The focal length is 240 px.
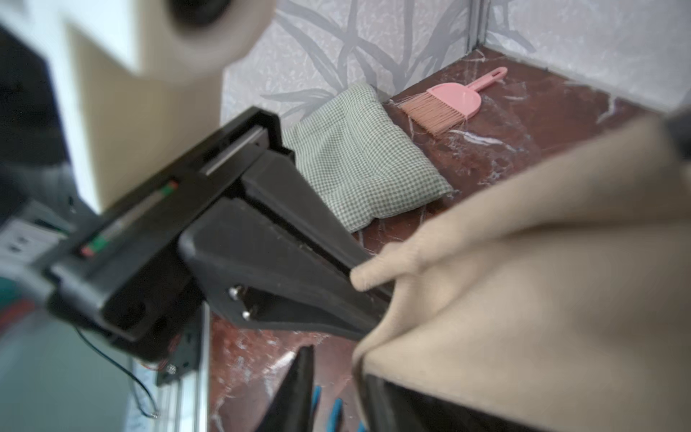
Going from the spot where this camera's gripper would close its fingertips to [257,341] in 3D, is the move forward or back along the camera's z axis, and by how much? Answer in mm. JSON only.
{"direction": "forward", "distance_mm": 247}

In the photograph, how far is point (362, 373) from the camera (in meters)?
0.08

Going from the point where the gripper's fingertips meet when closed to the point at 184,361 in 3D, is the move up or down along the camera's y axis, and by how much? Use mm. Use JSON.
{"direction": "down", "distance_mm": 145}

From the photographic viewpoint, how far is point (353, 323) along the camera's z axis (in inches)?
3.38

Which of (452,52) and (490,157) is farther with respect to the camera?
(452,52)

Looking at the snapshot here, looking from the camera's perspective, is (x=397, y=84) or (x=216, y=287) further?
(x=397, y=84)

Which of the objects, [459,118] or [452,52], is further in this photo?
[452,52]

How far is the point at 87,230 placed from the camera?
68mm

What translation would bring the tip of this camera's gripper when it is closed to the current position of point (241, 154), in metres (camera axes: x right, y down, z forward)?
(-0.038, -0.074, 0.001)

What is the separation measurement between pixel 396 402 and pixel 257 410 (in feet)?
1.02

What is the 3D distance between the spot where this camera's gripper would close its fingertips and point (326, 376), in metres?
0.23

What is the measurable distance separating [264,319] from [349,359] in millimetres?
223

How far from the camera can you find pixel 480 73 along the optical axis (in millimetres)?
496

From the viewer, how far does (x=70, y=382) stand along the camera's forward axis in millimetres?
413

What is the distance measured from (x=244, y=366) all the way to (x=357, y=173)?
1.052ft

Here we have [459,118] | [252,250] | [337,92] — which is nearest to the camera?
[252,250]

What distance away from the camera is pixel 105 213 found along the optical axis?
0.07 m

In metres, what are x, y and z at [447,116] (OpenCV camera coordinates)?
(0.204, -0.174, 0.449)

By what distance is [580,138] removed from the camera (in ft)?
1.14

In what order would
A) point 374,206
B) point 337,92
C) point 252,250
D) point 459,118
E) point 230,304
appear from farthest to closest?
point 337,92 → point 459,118 → point 374,206 → point 230,304 → point 252,250

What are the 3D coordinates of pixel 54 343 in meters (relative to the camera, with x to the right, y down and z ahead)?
(-0.560, 0.234, 0.479)

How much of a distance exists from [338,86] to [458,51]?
31.9 centimetres

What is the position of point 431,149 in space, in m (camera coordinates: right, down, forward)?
(0.167, -0.112, 0.430)

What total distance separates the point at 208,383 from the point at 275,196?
0.36m

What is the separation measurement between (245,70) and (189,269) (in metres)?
0.53

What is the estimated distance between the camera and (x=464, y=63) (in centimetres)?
53.4

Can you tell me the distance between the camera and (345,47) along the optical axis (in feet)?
1.72
